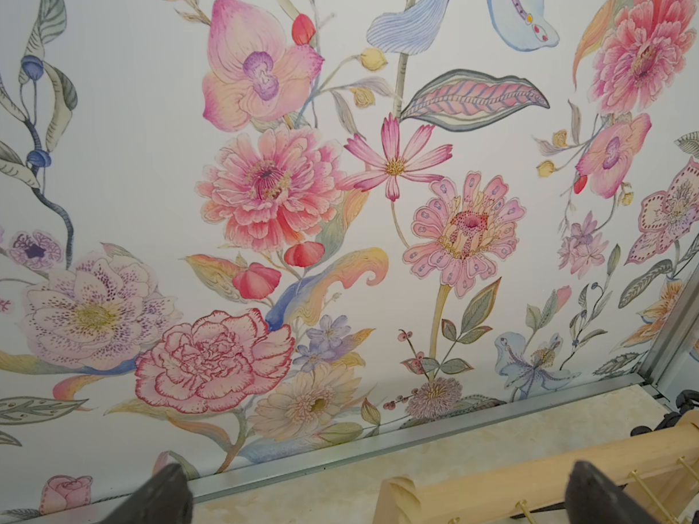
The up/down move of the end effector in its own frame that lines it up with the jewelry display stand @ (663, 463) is 12 cm down.
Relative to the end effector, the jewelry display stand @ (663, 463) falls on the right.
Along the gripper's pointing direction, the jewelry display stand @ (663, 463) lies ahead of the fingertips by 9 cm.
